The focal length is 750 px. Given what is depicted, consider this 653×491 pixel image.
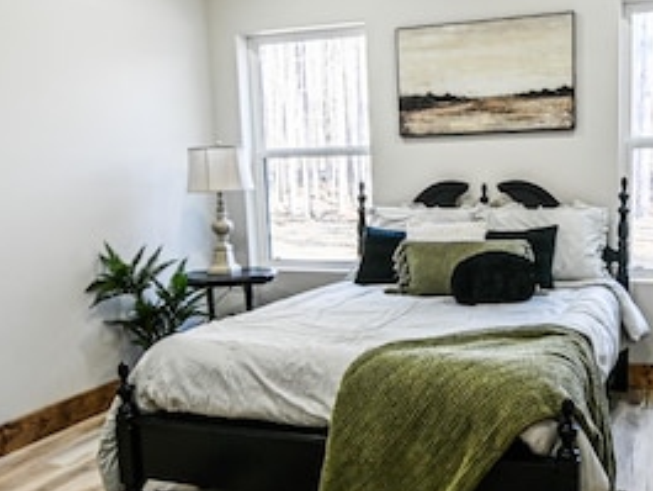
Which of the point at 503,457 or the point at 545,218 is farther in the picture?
the point at 545,218

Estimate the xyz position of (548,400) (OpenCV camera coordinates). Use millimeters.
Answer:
(657, 458, 2130)

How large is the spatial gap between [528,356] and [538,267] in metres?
1.43

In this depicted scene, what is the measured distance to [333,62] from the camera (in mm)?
4931

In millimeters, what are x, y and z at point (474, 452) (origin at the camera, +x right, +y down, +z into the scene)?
(447, 619, 2182)

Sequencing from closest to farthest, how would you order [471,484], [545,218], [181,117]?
[471,484], [545,218], [181,117]

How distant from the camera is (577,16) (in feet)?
13.4

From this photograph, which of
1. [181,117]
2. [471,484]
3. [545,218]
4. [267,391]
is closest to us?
[471,484]

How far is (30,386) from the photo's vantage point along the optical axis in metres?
3.85

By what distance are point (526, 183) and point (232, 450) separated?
243cm

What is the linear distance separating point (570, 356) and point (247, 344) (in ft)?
3.69

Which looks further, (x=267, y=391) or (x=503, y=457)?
(x=267, y=391)

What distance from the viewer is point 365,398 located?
93.6 inches

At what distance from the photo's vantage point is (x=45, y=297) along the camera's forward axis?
3941 mm

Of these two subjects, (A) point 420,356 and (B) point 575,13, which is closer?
(A) point 420,356

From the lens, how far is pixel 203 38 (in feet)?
16.9

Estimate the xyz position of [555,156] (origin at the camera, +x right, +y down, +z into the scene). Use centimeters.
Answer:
(133, -51, 422)

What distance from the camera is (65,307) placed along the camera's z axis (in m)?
4.05

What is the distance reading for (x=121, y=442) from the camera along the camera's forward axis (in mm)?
2836

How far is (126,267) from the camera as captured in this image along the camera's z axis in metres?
4.20

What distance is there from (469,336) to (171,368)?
3.52 feet

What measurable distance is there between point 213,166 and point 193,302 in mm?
803

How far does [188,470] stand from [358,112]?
279cm
